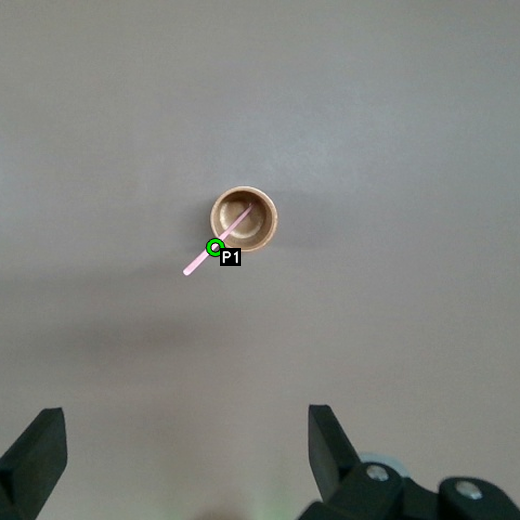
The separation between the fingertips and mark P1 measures 0.443 m.
